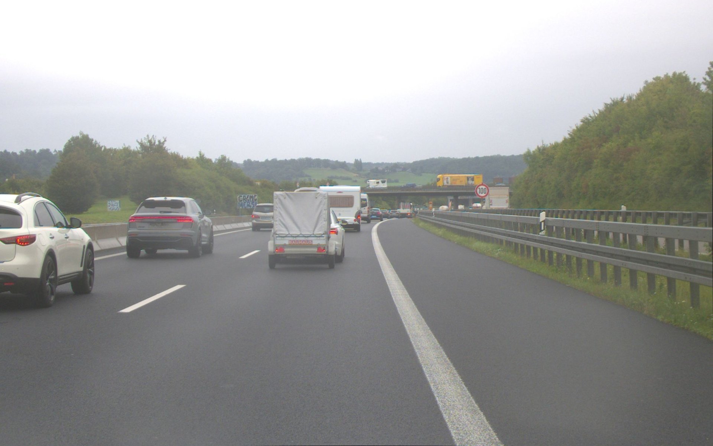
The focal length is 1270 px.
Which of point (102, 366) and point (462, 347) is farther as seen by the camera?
point (462, 347)

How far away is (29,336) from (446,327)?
16.2ft

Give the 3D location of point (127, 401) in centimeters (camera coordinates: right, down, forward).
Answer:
(-172, 138, 970)

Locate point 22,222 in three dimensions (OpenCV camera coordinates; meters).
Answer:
(-4.53, 0.05, 17.34)

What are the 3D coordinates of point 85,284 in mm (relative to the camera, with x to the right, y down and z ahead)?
(-4353, 1054, 20590)

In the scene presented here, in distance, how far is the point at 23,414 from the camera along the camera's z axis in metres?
9.16

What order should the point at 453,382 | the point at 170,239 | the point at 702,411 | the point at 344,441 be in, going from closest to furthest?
the point at 344,441, the point at 702,411, the point at 453,382, the point at 170,239

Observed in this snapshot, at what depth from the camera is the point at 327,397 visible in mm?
9926

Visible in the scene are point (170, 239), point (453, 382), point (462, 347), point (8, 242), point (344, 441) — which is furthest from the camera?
point (170, 239)

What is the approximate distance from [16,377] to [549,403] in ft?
15.1

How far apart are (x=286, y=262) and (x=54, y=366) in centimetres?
1788

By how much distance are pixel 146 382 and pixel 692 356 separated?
5476 millimetres

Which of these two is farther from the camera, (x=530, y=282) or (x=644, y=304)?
(x=530, y=282)

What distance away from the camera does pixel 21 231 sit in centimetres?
1732

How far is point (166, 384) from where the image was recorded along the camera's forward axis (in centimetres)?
1060

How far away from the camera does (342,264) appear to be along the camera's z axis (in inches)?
1147

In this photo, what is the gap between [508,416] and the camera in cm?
905

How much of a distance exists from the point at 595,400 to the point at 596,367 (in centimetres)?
212

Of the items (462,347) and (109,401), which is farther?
(462,347)

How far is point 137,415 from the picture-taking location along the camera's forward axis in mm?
9150

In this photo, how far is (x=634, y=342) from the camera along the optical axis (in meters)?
13.9

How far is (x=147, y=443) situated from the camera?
811 centimetres

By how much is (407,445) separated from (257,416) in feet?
4.50
